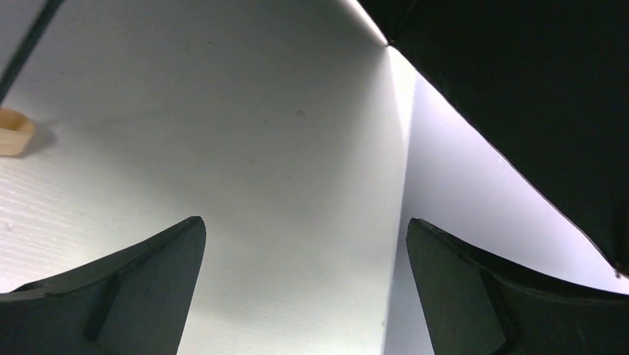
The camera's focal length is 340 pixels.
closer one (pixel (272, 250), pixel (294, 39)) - pixel (272, 250)
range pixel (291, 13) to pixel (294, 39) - 3.9 centimeters
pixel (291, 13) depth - 45.0 centimeters
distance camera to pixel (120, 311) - 8.1 centimeters
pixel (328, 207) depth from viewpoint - 40.3 centimeters
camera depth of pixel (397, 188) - 48.3 centimeters
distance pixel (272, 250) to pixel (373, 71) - 32.3 centimeters
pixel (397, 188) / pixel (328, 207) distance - 13.0 centimeters
